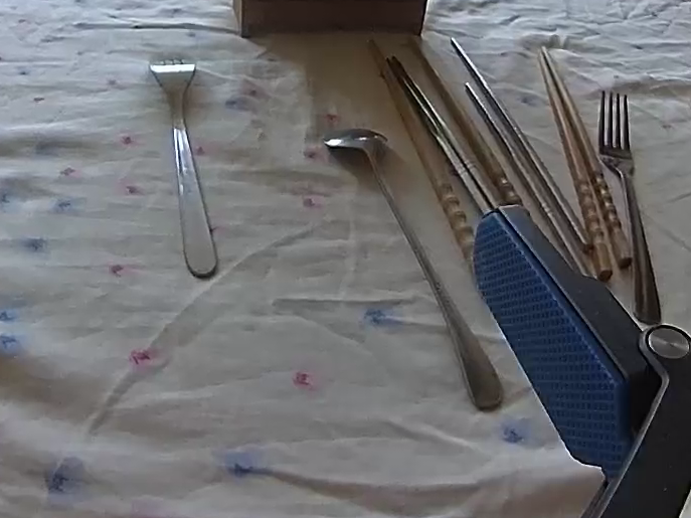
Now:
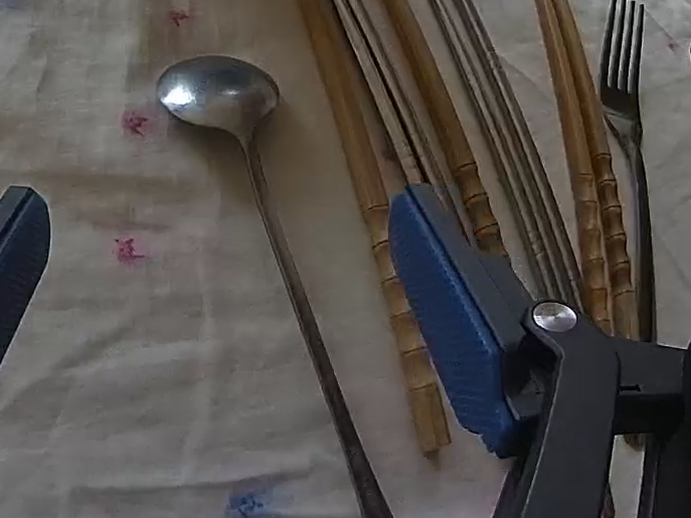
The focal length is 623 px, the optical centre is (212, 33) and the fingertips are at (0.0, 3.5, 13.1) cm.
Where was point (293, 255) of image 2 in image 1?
[400, 210]
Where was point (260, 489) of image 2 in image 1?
[384, 307]
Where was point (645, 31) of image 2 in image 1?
[636, 118]
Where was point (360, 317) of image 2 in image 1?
[439, 236]
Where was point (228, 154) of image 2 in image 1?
[362, 168]
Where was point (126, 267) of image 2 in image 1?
[308, 208]
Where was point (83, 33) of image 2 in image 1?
[281, 121]
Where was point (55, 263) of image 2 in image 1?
[270, 206]
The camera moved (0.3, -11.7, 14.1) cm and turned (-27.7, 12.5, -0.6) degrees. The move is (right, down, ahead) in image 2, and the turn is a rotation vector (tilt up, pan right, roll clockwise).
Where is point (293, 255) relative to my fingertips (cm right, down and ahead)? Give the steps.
In image 1: (400, 210)
Lens distortion: noticeable, but triangulation still works here
With the camera's turn undone = (400, 210) rotated by (27.7, -12.5, 0.6) degrees = (254, -99)
Parallax in y = -99 - 255 = -354 px
Pixels from centre = -99 - 33 = -132 px
Depth = (focal length * move down - pixels from centre * move ahead) / parallax = (623 * (-11.7) - (-132) * 14.1) / (-354) = (-7289.1 - (-1861.2)) / (-354) = -5427.9 / (-354) = 15.3 cm
Right of the camera: about 2.1 cm
Down from the camera: about 5.7 cm
Offset = (right, down, depth) - fingertips = (2.1, 5.7, 15.3) - (0.0, 3.5, 13.1) = (2.1, 2.2, 2.2) cm
Would closing now pinch that exact spot? no
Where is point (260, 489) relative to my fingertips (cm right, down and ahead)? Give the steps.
In image 1: (384, 307)
Lens distortion: too large to triangulate
Estimated depth: about 11.7 cm
Right of the camera: about 1.1 cm
Down from the camera: about 10.7 cm
Offset = (right, down, depth) - fingertips = (1.1, 10.7, 11.7) - (0.0, 3.5, 13.1) = (1.1, 7.2, -1.4) cm
Would closing now pinch that exact spot? no
